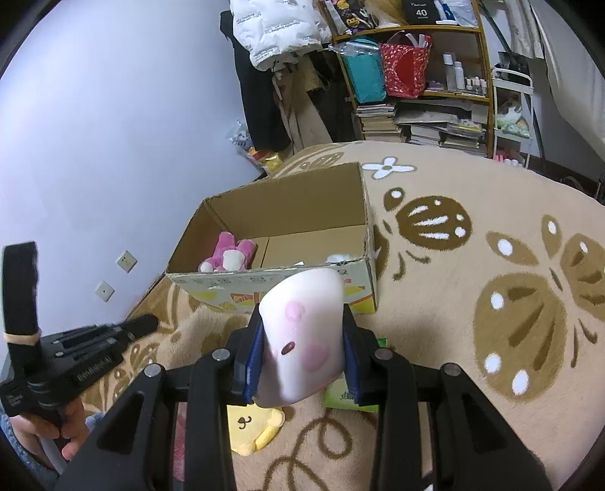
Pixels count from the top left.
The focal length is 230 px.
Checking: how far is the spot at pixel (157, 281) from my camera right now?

It's 1.085 metres away.

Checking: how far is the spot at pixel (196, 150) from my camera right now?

It's 1.045 metres away.

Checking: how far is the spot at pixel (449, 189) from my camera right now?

It's 0.332 metres away.

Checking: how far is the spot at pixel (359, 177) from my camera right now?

It's 0.271 metres away.

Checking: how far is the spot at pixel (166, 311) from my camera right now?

It's 0.382 metres away.

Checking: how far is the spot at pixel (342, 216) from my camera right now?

It's 0.329 metres away.

